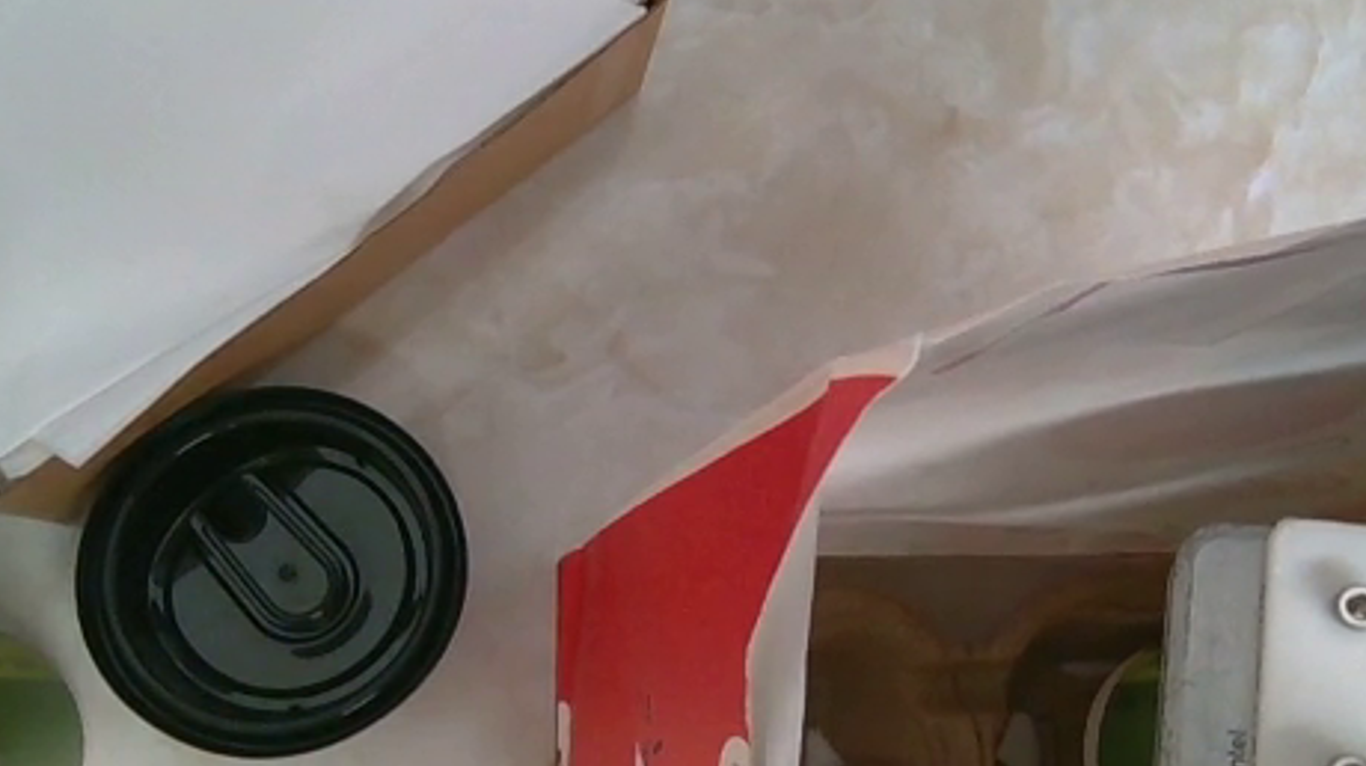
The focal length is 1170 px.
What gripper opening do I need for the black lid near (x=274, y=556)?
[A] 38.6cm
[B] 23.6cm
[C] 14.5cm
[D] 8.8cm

[D] 8.8cm

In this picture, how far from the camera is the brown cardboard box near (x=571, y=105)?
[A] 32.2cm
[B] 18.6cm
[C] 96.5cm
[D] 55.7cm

[A] 32.2cm

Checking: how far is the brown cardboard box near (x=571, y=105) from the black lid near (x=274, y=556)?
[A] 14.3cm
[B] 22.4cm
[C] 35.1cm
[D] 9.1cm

[A] 14.3cm

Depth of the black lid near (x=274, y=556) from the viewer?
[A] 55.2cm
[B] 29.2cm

[B] 29.2cm

